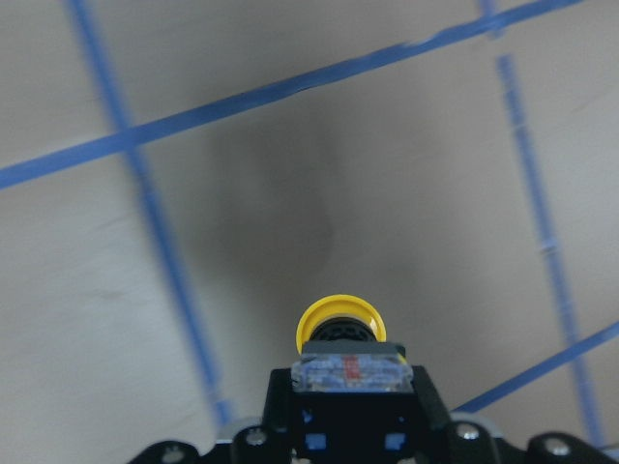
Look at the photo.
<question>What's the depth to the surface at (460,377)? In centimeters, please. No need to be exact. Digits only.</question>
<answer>33</answer>
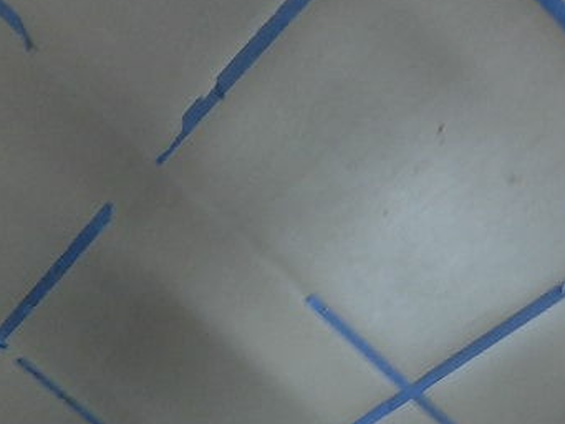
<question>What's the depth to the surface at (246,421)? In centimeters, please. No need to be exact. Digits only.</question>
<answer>60</answer>
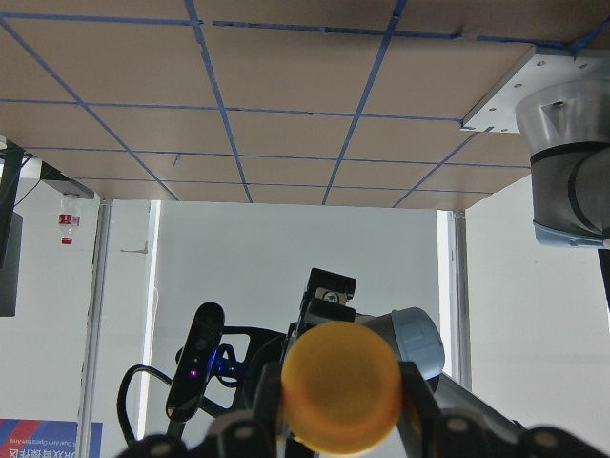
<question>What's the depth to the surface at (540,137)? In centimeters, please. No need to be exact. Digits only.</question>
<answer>68</answer>
